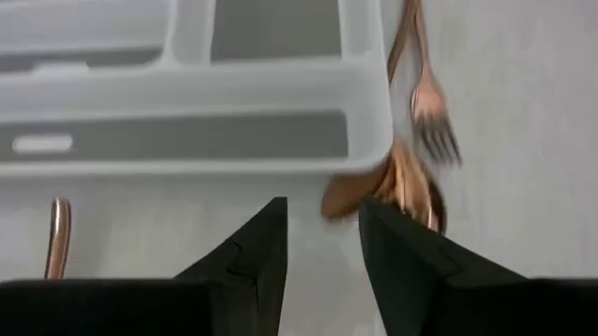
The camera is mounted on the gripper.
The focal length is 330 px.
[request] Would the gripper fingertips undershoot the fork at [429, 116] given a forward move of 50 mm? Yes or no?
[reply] Yes.
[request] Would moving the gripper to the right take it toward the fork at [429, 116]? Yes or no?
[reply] Yes.
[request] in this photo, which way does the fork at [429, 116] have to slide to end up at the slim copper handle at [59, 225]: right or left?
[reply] left
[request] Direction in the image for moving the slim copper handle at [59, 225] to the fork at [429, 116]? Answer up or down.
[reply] up
